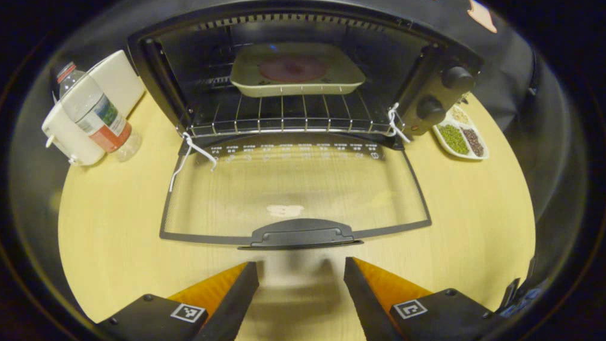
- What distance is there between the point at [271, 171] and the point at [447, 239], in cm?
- 24.4 centimeters
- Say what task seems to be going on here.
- A tray of food appears to be getting put into or taken out of an open toaster oven.
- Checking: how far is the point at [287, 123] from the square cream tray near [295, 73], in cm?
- 7.6 centimeters
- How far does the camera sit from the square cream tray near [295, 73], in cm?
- 20.1 centimeters
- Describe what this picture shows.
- A wide-angle view from a gripper shows an open black toaster oven with a cream tray inside, on a light wooden table with a plastic bottle lying to the left and a divided dish of small items to the right.
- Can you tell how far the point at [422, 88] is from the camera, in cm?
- 15.9 centimeters
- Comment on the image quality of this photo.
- The photo has strong fisheye distortion with dark edges, and it looks slightly soft.
